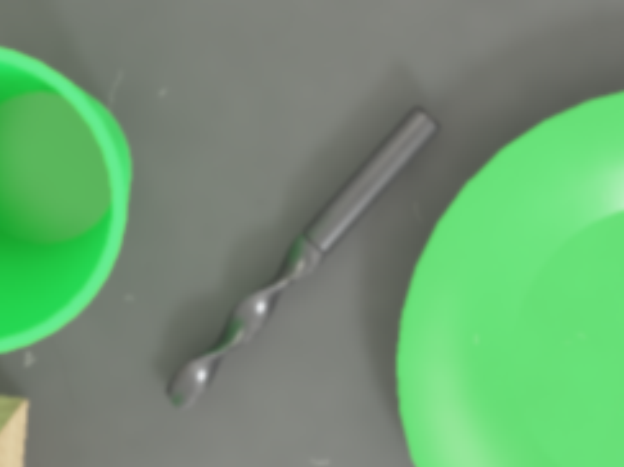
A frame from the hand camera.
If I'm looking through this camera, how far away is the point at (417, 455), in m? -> Approximately 0.423 metres.
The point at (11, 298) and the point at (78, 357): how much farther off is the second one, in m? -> Approximately 0.069 metres.
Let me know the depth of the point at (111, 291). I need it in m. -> Approximately 0.432 metres.
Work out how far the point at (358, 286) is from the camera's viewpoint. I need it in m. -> Approximately 0.433 metres.
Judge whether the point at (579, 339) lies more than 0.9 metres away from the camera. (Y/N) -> N.
